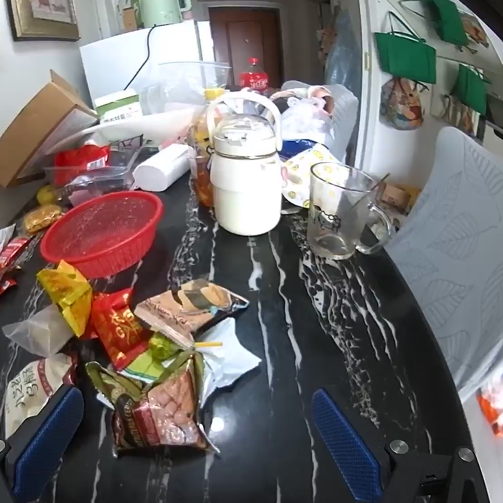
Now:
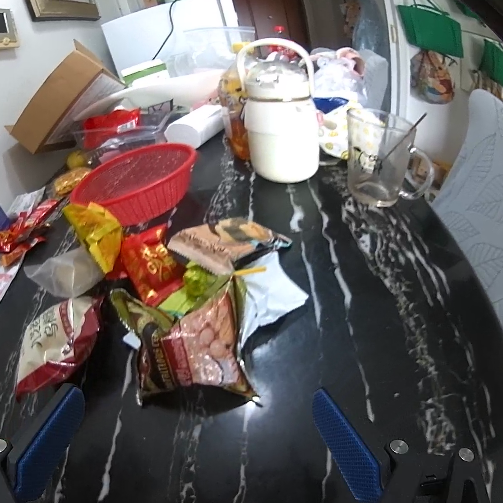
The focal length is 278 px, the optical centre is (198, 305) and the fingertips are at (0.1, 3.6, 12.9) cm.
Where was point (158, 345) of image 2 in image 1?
[130, 416]
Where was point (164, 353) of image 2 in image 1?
[135, 421]
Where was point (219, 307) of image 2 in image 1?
[181, 383]
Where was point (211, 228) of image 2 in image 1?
[174, 295]
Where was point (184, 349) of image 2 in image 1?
[152, 419]
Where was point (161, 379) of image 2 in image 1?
[133, 440]
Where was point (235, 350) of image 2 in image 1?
[195, 417]
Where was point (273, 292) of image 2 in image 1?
[229, 361]
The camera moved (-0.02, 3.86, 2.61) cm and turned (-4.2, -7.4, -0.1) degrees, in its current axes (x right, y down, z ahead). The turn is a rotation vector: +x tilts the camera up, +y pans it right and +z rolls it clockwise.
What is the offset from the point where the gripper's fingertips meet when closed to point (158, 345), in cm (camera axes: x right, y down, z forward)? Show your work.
Match in image 1: (130, 416)
Lens distortion: too large to triangulate
Estimated depth ≈ 15.8 cm
Right of the camera = (x - centre x) * depth / focal length = (158 - 198) * 15.8 / 278 = -2.3 cm
Down from the camera = (y - centre y) * depth / focal length = (345 - 305) * 15.8 / 278 = 2.3 cm
From the fingertips = (right, down, depth) - fingertips = (-2.3, 2.3, 15.8) - (0.1, 3.6, 12.9) = (-2.4, -1.3, 2.9) cm
Between the fingers? no
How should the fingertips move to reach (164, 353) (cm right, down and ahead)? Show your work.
Match in image 1: (135, 421)
Lens distortion: too large to triangulate
Estimated depth ≈ 15.8 cm
Right of the camera = (x - centre x) * depth / focal length = (164 - 198) * 15.8 / 278 = -1.9 cm
Down from the camera = (y - centre y) * depth / focal length = (353 - 305) * 15.8 / 278 = 2.7 cm
From the fingertips = (right, down, depth) - fingertips = (-1.9, 2.7, 15.8) - (0.1, 3.6, 12.9) = (-2.0, -0.9, 2.9) cm
Between the fingers? no
